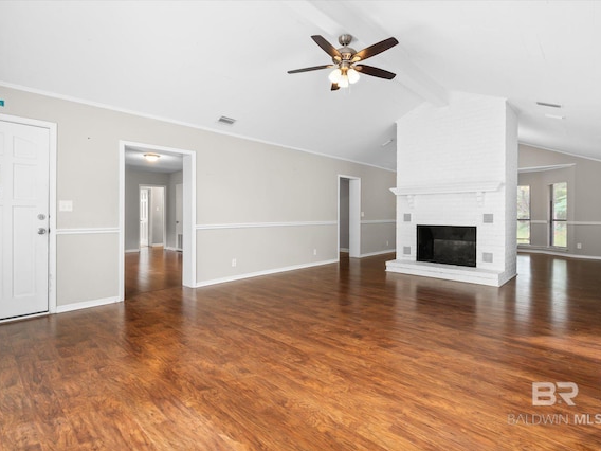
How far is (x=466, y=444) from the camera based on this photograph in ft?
5.52

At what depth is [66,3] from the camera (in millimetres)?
2979

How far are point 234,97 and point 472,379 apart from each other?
14.5 ft

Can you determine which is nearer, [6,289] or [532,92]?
[6,289]

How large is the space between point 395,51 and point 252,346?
3708 millimetres

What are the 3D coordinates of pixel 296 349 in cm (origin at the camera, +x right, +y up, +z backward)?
(-3, -106, -290)

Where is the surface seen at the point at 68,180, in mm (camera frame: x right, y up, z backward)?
(-2789, 541, -4090)

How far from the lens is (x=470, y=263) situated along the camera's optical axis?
6188mm

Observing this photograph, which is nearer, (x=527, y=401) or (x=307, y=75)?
(x=527, y=401)

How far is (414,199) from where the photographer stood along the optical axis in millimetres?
6742

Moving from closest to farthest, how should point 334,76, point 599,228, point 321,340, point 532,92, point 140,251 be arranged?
point 321,340 → point 334,76 → point 532,92 → point 599,228 → point 140,251

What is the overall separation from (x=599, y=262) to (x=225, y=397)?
9449 mm

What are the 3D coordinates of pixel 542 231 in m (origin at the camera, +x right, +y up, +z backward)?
(6.99, -0.17, -9.88)

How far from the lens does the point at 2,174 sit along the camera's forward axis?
364 centimetres

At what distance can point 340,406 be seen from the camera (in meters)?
2.03

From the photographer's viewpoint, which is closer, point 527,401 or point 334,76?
point 527,401

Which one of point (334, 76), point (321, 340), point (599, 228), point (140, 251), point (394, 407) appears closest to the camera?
point (394, 407)

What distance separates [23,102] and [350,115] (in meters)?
4.79

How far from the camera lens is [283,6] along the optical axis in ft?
10.9

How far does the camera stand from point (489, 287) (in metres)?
5.37

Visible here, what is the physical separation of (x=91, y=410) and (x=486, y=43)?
14.7ft

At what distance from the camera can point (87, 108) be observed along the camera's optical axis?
13.8 feet

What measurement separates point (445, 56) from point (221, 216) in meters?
4.00
